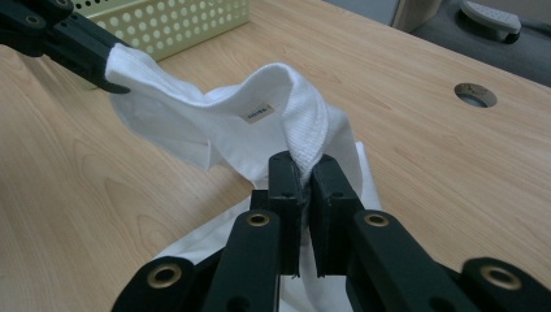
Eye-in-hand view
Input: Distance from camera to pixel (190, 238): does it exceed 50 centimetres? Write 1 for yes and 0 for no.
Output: 0
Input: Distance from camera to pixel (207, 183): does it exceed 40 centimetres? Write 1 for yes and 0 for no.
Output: 0
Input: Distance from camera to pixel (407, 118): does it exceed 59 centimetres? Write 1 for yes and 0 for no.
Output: 0
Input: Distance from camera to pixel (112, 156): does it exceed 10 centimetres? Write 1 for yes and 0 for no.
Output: 1
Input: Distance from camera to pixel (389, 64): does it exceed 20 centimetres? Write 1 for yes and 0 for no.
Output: 1
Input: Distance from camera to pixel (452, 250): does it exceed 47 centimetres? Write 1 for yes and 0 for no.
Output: 0
